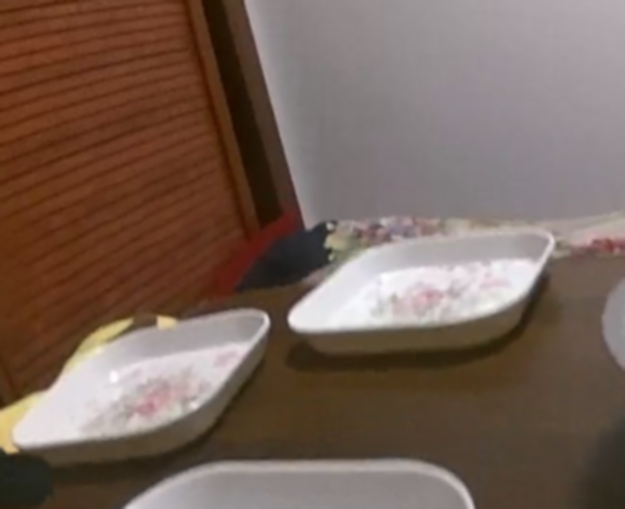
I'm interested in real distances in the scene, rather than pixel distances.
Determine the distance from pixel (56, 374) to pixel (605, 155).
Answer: 1.75 m
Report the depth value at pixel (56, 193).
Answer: 1.06 m
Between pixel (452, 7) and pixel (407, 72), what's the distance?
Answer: 0.27 m
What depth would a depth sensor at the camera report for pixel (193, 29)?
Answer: 1.38 m
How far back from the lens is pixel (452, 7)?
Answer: 2.16 m
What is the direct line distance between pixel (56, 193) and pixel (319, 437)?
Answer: 0.87 m
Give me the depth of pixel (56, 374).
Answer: 1.02 m
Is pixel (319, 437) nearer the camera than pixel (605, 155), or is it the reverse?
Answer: pixel (319, 437)
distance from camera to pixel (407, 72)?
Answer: 2.30 m
